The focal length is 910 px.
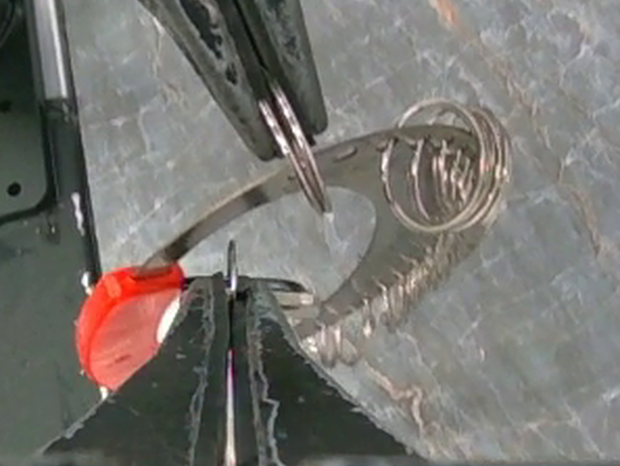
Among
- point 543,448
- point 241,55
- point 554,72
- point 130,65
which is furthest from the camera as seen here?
point 130,65

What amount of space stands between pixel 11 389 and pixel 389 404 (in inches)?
5.86

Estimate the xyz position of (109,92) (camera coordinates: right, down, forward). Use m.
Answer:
(-0.089, -0.062, 0.390)

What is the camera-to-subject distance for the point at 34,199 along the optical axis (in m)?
0.369

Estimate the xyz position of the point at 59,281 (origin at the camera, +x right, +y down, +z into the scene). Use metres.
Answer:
(-0.104, 0.020, 0.366)

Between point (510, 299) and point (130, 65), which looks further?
point (130, 65)

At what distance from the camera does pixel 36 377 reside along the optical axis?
35.6cm

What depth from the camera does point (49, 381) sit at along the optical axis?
35.5cm

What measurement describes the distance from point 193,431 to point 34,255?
303 millimetres

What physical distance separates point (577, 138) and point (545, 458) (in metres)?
0.122

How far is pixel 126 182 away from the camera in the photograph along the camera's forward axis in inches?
14.84

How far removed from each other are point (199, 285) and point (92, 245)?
245mm

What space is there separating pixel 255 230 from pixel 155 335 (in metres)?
0.190

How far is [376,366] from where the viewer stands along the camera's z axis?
34.3 centimetres

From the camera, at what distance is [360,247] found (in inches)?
14.00

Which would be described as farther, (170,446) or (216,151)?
(216,151)

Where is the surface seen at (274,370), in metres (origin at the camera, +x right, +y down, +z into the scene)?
(-0.004, 0.015, 0.103)

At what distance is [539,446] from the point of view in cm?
32.9

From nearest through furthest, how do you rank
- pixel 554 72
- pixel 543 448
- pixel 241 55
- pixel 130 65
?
pixel 241 55, pixel 543 448, pixel 554 72, pixel 130 65

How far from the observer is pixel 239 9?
0.387ft

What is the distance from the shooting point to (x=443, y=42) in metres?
0.377

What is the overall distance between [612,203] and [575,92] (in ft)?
0.156

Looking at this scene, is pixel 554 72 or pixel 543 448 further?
pixel 554 72
